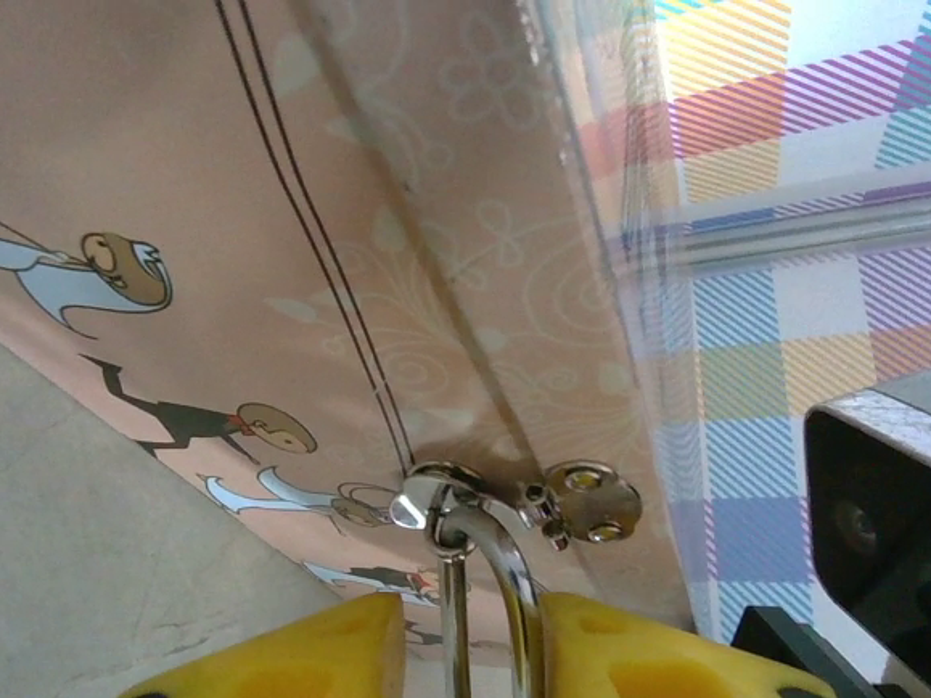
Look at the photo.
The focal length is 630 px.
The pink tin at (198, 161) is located 7 centimetres from the end effector's fingertips.
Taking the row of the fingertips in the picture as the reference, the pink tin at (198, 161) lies above it.
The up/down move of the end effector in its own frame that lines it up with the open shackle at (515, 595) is 1 centimetre up.
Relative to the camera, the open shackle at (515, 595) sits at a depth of 8 centimetres.
